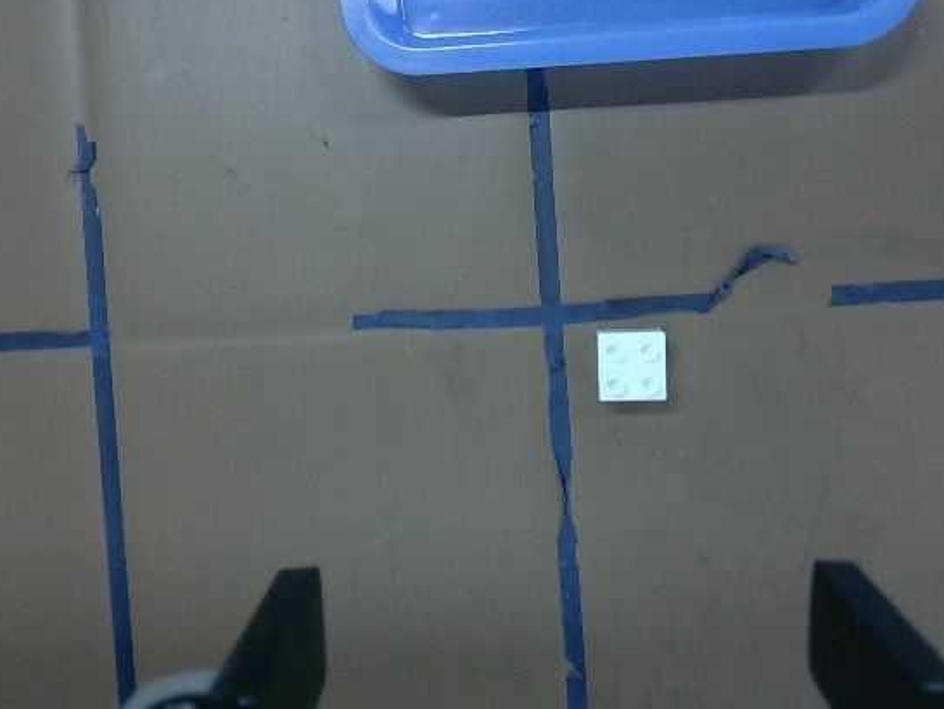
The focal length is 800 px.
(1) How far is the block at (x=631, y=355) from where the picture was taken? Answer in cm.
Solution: 37.8 cm
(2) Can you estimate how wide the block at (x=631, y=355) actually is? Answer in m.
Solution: 0.032 m
